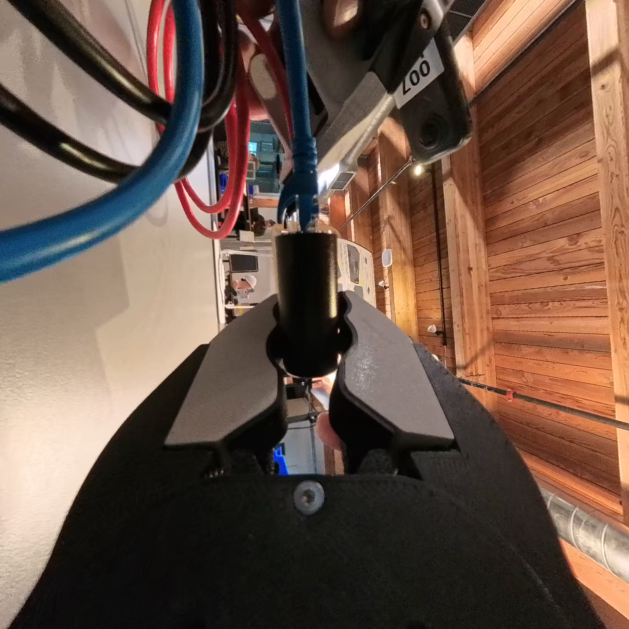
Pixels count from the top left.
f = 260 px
Pick the farther one: the spot at (569, 369) or the switch at (306, 272). Seen from the camera, of the spot at (569, 369) and the switch at (306, 272) the further one is the spot at (569, 369).
What's the depth of the spot at (6, 567) in this frame? The depth of the spot at (6, 567) is 6.1cm.
Estimate depth: the spot at (566, 387). The depth at the spot at (566, 387) is 218.1cm.
Depth estimate for the spot at (536, 352), please. The camera is separated from the spot at (536, 352) by 239.1cm.
How far into the scene is the spot at (424, 86), counting from the camera? The spot at (424, 86) appears at a camera distance of 19.5cm.
Is the spot at (82, 402) more in the foreground than the spot at (508, 356)? Yes
What's the length of the vector from the spot at (6, 567) to the switch at (306, 272)? The switch at (306, 272) lies at a distance from the spot at (6, 567) of about 10.3cm.
